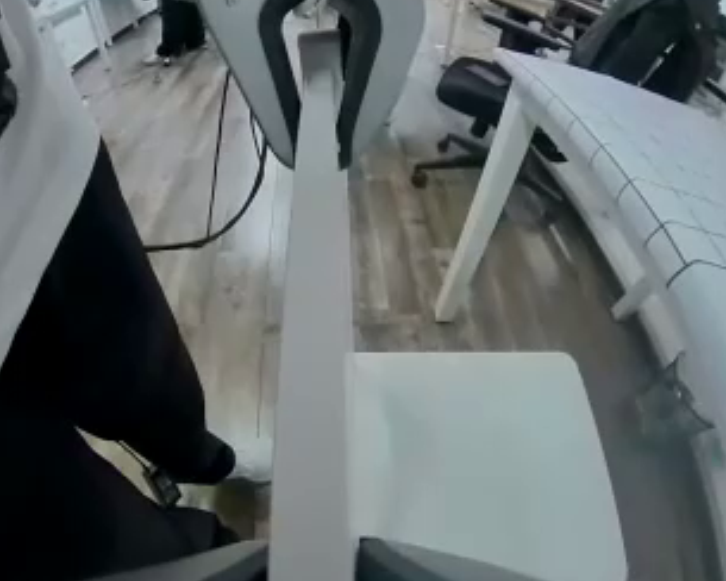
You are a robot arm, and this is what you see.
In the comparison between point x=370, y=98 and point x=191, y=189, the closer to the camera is point x=370, y=98.
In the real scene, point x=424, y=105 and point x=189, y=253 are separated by 1.743 meters, point to point.
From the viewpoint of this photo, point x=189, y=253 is 1.286 meters away.
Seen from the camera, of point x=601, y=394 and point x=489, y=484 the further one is point x=601, y=394.
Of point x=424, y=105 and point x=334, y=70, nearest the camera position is point x=334, y=70.
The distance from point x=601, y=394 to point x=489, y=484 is 0.883 meters.
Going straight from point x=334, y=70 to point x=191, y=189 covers 1.581 meters.
